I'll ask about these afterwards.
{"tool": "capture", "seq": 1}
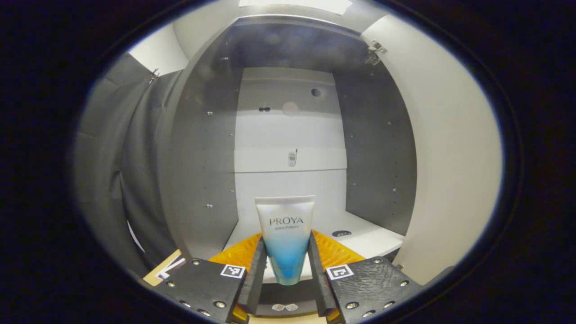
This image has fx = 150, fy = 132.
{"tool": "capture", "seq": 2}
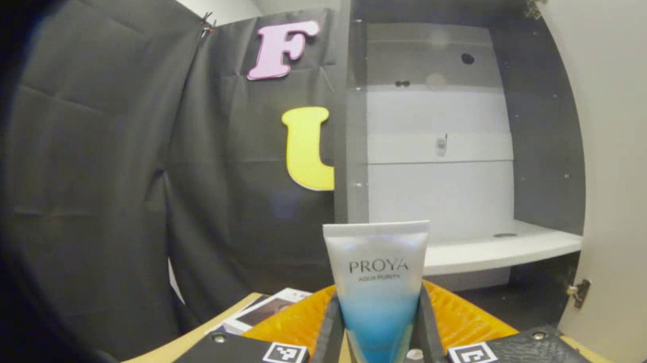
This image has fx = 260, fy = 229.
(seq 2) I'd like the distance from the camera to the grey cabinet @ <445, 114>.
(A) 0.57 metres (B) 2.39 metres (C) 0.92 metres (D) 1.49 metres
(A)
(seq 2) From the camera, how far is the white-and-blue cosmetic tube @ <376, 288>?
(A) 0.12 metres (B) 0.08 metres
(A)
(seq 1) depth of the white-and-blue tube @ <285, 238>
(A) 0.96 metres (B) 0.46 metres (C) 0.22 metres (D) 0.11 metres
(D)
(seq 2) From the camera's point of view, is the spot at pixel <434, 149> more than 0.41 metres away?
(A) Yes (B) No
(A)
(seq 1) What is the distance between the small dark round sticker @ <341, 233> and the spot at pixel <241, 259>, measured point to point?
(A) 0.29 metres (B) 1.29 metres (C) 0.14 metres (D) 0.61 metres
(A)
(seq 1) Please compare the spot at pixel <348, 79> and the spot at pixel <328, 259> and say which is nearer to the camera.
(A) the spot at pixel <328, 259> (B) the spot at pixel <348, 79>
(A)
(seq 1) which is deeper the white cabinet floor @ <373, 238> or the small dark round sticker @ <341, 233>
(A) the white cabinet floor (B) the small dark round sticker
(B)
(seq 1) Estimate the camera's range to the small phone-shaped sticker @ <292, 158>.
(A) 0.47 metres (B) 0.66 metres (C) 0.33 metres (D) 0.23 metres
(A)
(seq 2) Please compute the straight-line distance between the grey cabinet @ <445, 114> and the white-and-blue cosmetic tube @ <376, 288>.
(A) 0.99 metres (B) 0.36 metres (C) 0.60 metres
(C)
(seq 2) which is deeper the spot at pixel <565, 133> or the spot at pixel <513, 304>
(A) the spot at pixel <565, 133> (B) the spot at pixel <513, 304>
(B)
